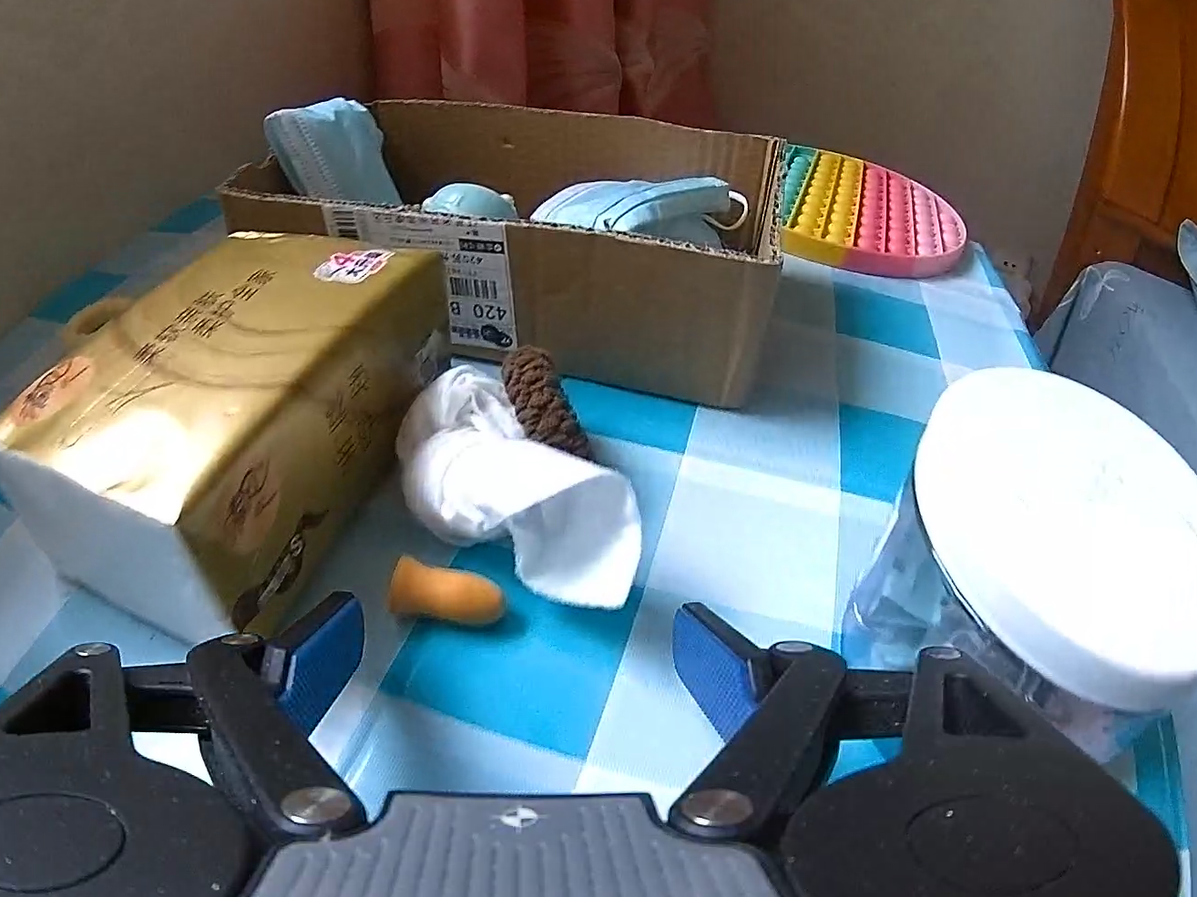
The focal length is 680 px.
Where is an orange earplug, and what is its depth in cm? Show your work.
Pixel: (448, 594)
Endpoints: (390, 582), (503, 612)
Span in pixels = sqrt((503 - 390)^2 + (612 - 582)^2) = 117 px
True span: about 3.1 cm
Depth = focal length * true span / span in pixels = 680 * 3.1 / 117 = 18.0 cm
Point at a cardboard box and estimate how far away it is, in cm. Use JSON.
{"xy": [645, 314], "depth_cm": 22.8}
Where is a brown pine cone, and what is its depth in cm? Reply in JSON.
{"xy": [529, 376], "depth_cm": 19.6}
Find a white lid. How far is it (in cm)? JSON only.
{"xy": [1076, 533], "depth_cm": 10.5}
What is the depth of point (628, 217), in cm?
25.5
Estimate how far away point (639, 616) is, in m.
0.181
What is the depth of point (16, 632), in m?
0.171
